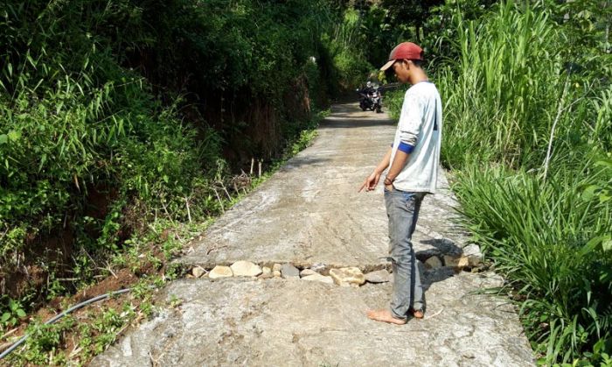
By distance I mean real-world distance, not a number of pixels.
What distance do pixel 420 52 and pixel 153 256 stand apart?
2499 mm

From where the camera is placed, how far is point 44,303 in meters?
3.60

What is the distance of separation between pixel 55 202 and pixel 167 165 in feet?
3.97

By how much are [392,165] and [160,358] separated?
1.62 meters

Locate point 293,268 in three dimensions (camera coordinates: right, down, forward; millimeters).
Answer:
(-92, 614, 3727)

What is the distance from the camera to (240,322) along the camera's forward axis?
302 cm

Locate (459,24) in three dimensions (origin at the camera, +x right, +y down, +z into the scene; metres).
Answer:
(1.94, -2.01, 6.50)

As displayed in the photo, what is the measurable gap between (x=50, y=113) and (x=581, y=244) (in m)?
3.89

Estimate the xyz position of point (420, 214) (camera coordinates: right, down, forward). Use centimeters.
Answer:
(105, 28, 471)

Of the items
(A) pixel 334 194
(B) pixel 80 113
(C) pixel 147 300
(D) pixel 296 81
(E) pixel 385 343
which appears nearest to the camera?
(E) pixel 385 343

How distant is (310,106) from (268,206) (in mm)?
10366

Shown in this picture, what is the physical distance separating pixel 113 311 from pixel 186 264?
2.41ft

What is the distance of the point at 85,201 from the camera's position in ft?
13.5

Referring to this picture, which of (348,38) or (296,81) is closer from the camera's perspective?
(296,81)

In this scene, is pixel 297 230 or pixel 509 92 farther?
pixel 509 92

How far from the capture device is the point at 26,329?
3.10 m

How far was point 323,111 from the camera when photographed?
16.5 m

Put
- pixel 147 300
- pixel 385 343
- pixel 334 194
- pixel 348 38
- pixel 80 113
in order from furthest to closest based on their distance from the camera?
pixel 348 38 → pixel 334 194 → pixel 80 113 → pixel 147 300 → pixel 385 343

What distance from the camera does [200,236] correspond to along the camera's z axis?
14.3ft

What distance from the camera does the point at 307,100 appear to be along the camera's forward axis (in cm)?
1427

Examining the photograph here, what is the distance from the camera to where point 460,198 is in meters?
4.74

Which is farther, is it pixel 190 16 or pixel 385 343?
pixel 190 16

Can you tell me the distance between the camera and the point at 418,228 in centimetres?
437
